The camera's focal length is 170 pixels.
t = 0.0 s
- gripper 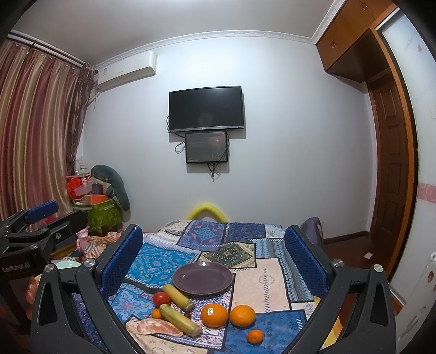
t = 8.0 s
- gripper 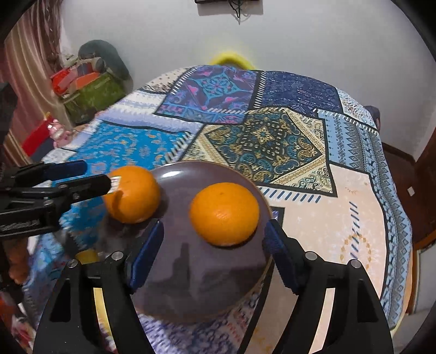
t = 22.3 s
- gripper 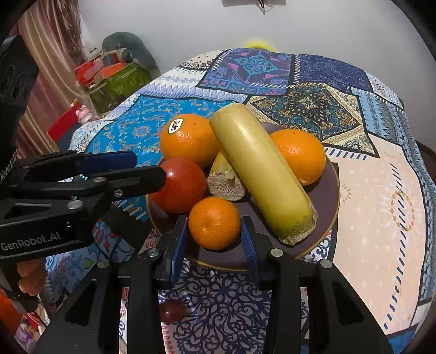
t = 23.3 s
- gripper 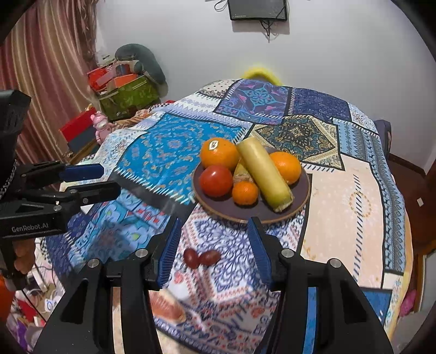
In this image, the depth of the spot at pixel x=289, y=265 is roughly 0.2 feet.
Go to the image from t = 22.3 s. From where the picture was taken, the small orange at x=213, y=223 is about 0.3 feet away.
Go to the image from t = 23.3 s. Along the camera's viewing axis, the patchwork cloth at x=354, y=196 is 0.7 feet out.
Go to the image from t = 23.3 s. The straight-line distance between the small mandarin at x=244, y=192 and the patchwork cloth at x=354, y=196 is 0.7 feet.
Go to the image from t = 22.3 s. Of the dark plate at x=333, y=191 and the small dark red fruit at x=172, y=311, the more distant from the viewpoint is the dark plate.
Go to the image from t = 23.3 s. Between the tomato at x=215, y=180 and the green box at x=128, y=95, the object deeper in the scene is the green box.
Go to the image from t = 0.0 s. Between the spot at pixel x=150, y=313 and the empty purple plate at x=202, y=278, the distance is 0.7 feet.
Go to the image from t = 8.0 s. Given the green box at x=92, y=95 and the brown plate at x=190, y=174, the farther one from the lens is the green box.
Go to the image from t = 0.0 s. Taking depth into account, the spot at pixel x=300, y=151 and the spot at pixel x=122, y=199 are 6.2 feet apart.
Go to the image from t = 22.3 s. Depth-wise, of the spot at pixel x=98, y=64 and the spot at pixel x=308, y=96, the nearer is the spot at pixel x=308, y=96.
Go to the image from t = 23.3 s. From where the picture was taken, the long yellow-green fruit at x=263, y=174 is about 0.7 feet away.
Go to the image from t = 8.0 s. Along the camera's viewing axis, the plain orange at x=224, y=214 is 0.4 feet out.
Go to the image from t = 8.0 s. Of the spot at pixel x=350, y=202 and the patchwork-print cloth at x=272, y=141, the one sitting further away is the patchwork-print cloth at x=272, y=141.
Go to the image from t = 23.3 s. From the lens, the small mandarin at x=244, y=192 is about 0.7 feet away.
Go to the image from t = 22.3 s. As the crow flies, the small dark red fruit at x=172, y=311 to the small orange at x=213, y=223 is 0.3 feet.
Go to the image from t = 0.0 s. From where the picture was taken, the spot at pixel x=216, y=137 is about 4.9 feet away.
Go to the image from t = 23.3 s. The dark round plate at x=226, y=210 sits 0.8 feet from the camera.
